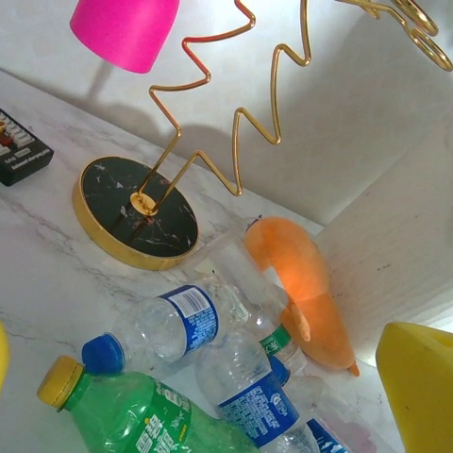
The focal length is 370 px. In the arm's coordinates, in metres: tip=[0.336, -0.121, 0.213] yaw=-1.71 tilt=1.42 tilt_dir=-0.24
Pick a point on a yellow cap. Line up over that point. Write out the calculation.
Yellow cap: pixel (64, 373)
Where the gripper would land: below the image
Error right in the image: about 0.010 m
Error up in the image: about 0.061 m
Image right, in the arm's axes = (cos(yaw), sin(yaw)) = (cos(-1.71), sin(-1.71)) = (-0.139, -0.990)
Image up, in the arm's axes = (-sin(yaw), cos(yaw)) = (0.990, -0.139)
Move = error right * image right + error up * image up = 0.010 * (-0.139, -0.990) + 0.061 * (0.990, -0.139) = (0.059, -0.018) m
Goal = tip + move = (0.336, -0.121) + (0.059, -0.018) = (0.395, -0.139) m
Length of the move = sqrt(0.059^2 + (-0.018)^2) = 0.062 m
Already lined up (within 0.02 m)? 0.062 >= 0.02, so no
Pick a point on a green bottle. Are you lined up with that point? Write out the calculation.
Green bottle: pixel (125, 412)
Where the gripper would land: below the image
Error right in the image: about 0.050 m
Error up in the image: about 0.044 m
Image right, in the arm's axes = (cos(yaw), sin(yaw)) = (cos(-1.71), sin(-1.71)) = (-0.139, -0.990)
Image up, in the arm's axes = (-sin(yaw), cos(yaw)) = (0.990, -0.139)
Move = error right * image right + error up * image up = 0.050 * (-0.139, -0.990) + 0.044 * (0.990, -0.139) = (0.037, -0.056) m
Goal = tip + move = (0.336, -0.121) + (0.037, -0.056) = (0.373, -0.177) m
Length of the move = sqrt(0.037^2 + (-0.056)^2) = 0.067 m
Lined up (within 0.02 m)? 0.067 >= 0.02, so no
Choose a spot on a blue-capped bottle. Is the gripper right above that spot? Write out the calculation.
Blue-capped bottle: pixel (167, 326)
Where the gripper would land: below the image
Error right in the image: about 0.076 m
Error up in the image: about 0.118 m
Image right, in the arm's axes = (cos(yaw), sin(yaw)) = (cos(-1.71), sin(-1.71)) = (-0.139, -0.990)
Image up, in the arm's axes = (-sin(yaw), cos(yaw)) = (0.990, -0.139)
Move = error right * image right + error up * image up = 0.076 * (-0.139, -0.990) + 0.118 * (0.990, -0.139) = (0.106, -0.092) m
Goal = tip + move = (0.336, -0.121) + (0.106, -0.092) = (0.442, -0.213) m
Length of the move = sqrt(0.106^2 + (-0.092)^2) = 0.140 m
Lined up (within 0.02 m)? 0.140 >= 0.02, so no
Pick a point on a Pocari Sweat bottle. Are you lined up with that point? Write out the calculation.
Pocari Sweat bottle: pixel (237, 379)
Where the gripper would land: below the image
Error right in the image: about 0.149 m
Error up in the image: about 0.098 m
Image right, in the arm's axes = (cos(yaw), sin(yaw)) = (cos(-1.71), sin(-1.71)) = (-0.139, -0.990)
Image up, in the arm's axes = (-sin(yaw), cos(yaw)) = (0.990, -0.139)
Move = error right * image right + error up * image up = 0.149 * (-0.139, -0.990) + 0.098 * (0.990, -0.139) = (0.076, -0.161) m
Goal = tip + move = (0.336, -0.121) + (0.076, -0.161) = (0.412, -0.282) m
Length of the move = sqrt(0.076^2 + (-0.161)^2) = 0.178 m
Lined up (within 0.02 m)? 0.178 >= 0.02, so no
